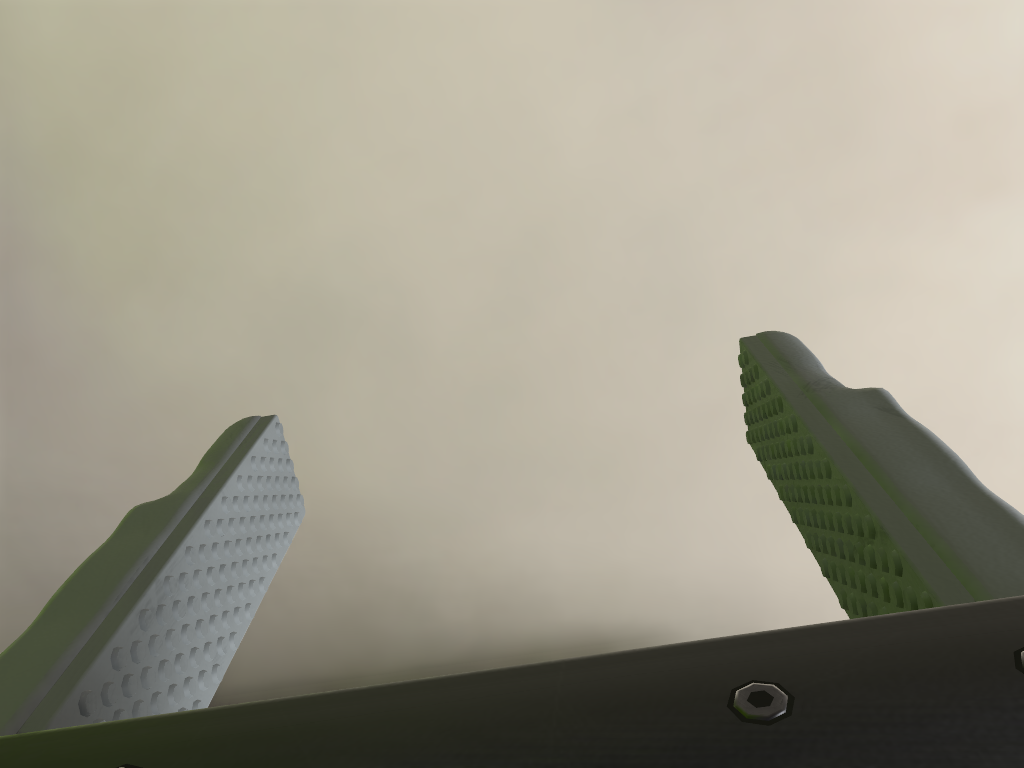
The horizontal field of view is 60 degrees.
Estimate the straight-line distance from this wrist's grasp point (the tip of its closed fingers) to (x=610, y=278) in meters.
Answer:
0.458

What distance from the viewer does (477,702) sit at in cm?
7.1

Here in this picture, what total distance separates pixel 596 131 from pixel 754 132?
106mm

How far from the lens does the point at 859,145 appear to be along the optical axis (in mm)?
595

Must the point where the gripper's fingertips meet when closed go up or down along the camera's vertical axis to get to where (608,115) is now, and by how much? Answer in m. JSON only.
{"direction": "up", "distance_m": 0.189}

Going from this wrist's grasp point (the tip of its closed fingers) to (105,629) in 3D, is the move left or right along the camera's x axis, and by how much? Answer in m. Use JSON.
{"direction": "left", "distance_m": 0.053}

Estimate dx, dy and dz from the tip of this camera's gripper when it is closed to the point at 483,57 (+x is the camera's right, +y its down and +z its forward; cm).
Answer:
(-1.9, -22.4, 39.7)

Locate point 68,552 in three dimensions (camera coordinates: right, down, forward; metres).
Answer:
(-0.360, 0.137, 0.719)

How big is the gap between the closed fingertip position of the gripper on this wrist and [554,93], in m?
0.452

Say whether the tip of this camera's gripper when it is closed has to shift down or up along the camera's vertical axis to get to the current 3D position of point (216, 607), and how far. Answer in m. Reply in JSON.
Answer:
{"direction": "down", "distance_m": 0.027}

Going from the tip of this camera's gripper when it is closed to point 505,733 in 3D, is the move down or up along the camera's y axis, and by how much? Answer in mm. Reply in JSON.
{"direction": "down", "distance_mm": 17}

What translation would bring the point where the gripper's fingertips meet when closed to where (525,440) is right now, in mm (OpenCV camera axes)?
(10, 34, 489)

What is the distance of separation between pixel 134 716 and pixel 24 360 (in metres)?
0.637

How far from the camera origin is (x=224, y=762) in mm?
70

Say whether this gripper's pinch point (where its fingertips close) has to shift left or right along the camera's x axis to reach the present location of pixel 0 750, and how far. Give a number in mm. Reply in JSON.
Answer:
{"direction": "left", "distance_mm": 44}

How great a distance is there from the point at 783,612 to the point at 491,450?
10.84 inches

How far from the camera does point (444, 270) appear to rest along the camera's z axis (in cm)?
63.2

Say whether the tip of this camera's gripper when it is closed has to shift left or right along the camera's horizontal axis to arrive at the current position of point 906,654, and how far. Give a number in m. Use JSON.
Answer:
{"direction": "right", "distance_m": 0.030}

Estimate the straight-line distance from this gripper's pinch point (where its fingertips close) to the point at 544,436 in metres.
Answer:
0.489

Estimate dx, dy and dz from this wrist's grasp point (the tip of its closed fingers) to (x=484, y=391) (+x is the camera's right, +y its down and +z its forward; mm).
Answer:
(-21, -4, 477)
